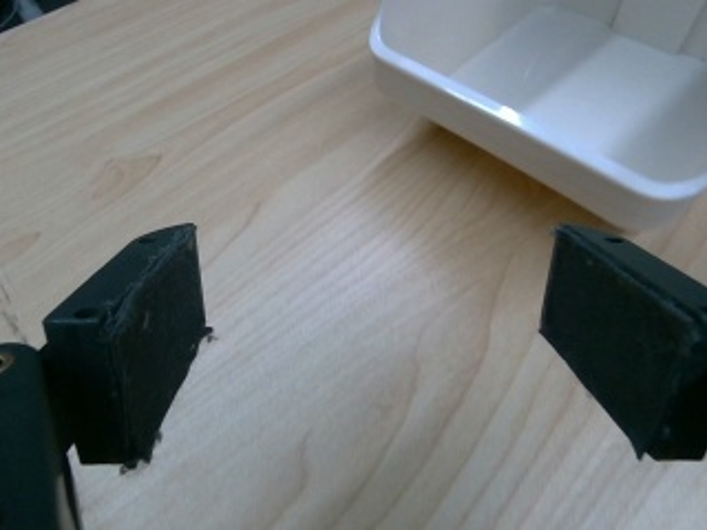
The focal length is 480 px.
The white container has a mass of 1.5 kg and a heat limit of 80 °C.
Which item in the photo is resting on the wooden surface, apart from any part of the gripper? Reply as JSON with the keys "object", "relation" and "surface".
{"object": "white tray", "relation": "on", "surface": "wooden table"}
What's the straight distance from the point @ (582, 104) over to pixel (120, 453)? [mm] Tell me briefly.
Straight-line distance, the point @ (582, 104) to pixel (120, 453): 254mm.
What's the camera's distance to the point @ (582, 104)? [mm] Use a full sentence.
Seen from the camera, the point @ (582, 104) lies at a depth of 244mm.
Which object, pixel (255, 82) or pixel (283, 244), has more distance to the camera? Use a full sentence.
Of pixel (255, 82) and pixel (283, 244), the more remote from the camera is pixel (255, 82).
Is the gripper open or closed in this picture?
Open
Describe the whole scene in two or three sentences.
Two dark gripper fingers reach in from the left and right sides over a light surface with a wood-grain pattern. A glossy white container with rounded corners is partly visible at the upper right. The area between the fingers is clear.
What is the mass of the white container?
1.5 kg
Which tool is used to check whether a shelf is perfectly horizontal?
A spirit level
